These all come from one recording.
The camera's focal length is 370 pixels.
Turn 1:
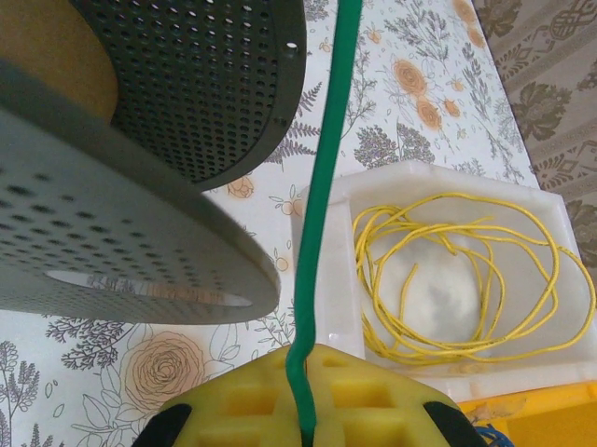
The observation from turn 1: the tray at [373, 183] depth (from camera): 20.5 centimeters.
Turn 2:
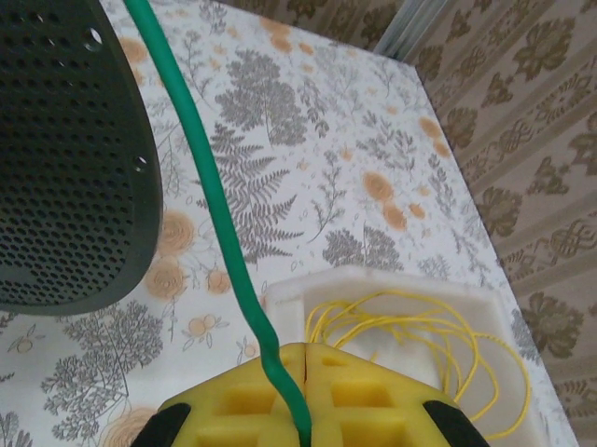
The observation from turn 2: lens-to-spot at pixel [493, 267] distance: 43.1 centimeters.
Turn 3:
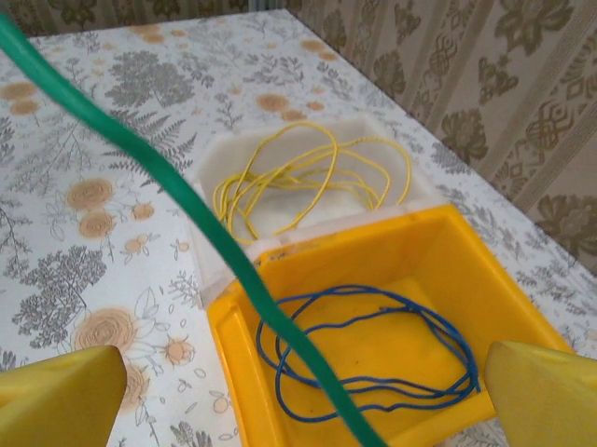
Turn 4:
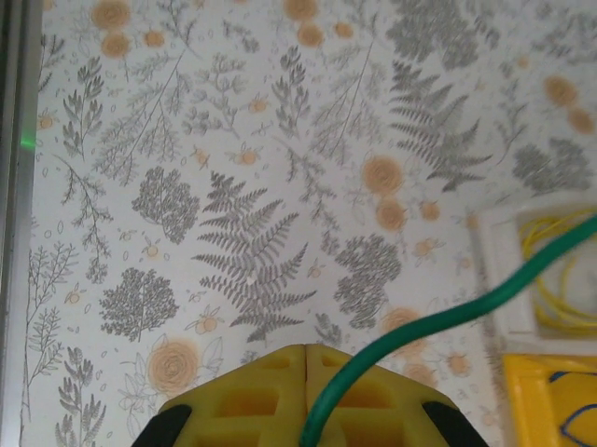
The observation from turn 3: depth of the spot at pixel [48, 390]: 6.9 centimeters.
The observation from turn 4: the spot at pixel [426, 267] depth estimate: 33.3 centimeters.
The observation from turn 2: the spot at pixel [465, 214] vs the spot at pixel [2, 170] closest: The spot at pixel [2, 170].
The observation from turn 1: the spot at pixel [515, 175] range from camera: 38.2 centimeters.
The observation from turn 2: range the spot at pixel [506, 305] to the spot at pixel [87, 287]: 41.9 centimeters.
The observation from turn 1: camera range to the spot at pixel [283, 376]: 7.2 centimeters.
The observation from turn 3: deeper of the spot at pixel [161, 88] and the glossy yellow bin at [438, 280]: The spot at pixel [161, 88].
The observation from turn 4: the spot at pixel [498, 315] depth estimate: 29.8 centimeters.
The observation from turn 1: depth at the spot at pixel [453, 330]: 27.3 centimeters.
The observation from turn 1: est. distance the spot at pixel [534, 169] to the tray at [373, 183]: 29.7 centimeters.
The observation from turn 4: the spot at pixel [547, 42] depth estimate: 42.2 centimeters.
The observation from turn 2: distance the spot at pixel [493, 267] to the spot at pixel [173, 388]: 37.3 centimeters.
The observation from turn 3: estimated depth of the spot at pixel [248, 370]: 20.8 centimeters.
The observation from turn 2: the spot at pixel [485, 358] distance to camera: 27.1 centimeters.
